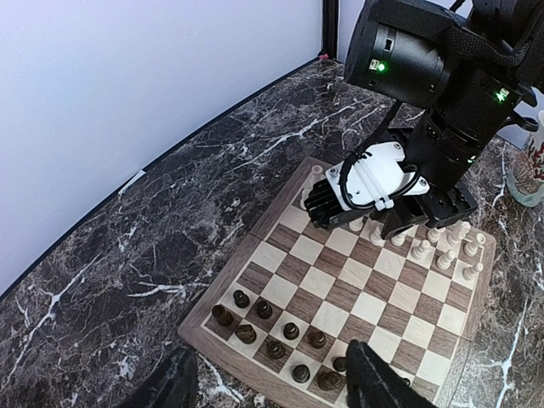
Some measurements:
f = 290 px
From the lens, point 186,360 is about 3.1 in away.
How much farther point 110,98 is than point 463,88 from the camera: 9.1 in.
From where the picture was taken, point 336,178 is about 8.5 in away.
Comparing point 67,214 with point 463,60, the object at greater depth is point 67,214.
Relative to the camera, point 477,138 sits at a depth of 6.5 in.
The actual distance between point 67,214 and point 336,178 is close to 17.3 in.
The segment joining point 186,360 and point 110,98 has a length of 16.7 in.
